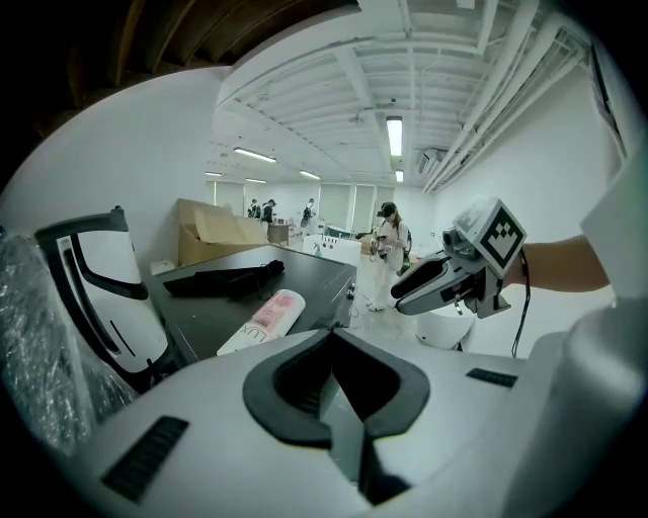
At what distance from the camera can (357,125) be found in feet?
6.627

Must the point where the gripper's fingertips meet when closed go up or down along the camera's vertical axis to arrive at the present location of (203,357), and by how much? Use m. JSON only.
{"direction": "down", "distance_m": 0.110}

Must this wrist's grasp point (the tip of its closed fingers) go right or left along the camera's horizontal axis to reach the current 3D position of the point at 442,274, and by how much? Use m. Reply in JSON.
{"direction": "right", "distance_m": 0.147}

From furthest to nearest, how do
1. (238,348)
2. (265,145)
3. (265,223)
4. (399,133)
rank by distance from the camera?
(265,223)
(265,145)
(399,133)
(238,348)

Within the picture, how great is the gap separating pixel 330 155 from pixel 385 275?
3298mm

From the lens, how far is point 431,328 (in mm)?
1407

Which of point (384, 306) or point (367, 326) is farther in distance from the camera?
point (384, 306)

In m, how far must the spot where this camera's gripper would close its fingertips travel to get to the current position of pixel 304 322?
0.214

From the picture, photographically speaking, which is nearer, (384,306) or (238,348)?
(238,348)

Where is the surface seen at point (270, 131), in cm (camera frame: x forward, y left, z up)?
(225.5, 100.9, 231.2)

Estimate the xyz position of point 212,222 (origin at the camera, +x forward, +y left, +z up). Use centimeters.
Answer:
(79.2, 69.0, 20.9)

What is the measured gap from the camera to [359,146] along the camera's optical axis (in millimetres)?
2750

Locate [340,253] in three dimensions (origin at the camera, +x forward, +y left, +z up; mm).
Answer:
(3814, -377, 73)

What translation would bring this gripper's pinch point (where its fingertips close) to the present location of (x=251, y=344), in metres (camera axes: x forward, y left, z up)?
(0.073, 0.111, -0.070)

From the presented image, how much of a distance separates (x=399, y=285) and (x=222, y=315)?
14.07 inches

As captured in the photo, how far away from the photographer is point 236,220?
983mm

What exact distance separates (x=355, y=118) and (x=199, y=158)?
70.02 inches

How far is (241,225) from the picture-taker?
39.10 inches

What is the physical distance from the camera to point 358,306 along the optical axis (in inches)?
89.82

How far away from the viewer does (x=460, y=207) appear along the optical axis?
2.320m

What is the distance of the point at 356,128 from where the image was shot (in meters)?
2.124

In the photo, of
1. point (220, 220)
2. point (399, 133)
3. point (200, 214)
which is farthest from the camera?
point (399, 133)

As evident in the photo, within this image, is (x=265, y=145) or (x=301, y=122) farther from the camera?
(x=265, y=145)

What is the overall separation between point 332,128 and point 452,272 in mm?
3079

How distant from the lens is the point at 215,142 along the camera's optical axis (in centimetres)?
246.0

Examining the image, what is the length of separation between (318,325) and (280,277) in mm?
227

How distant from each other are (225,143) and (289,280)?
3.973m
